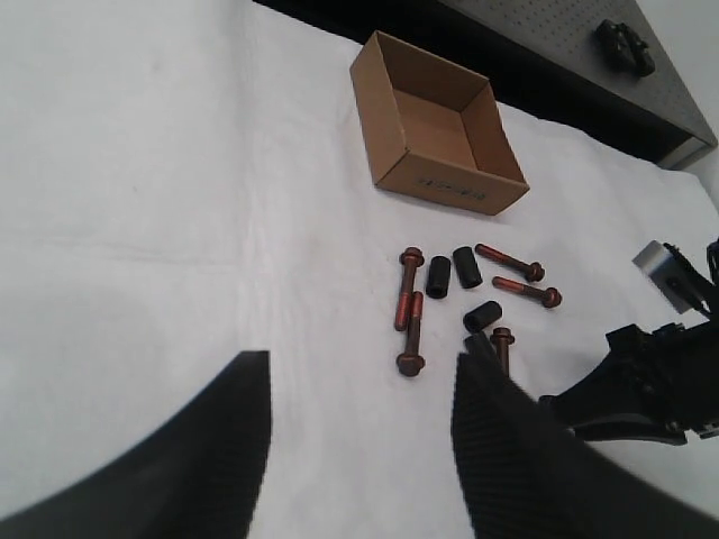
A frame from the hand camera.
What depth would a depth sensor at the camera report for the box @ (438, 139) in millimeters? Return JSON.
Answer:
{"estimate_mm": 574}
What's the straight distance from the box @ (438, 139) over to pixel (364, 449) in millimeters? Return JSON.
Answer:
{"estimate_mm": 336}
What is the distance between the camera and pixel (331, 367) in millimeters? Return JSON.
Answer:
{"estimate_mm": 370}
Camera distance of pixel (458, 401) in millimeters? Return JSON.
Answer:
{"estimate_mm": 112}
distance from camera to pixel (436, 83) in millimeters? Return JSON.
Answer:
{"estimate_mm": 578}
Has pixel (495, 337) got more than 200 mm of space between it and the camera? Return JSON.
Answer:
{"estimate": true}
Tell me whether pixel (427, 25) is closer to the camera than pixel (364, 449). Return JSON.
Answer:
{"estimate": false}
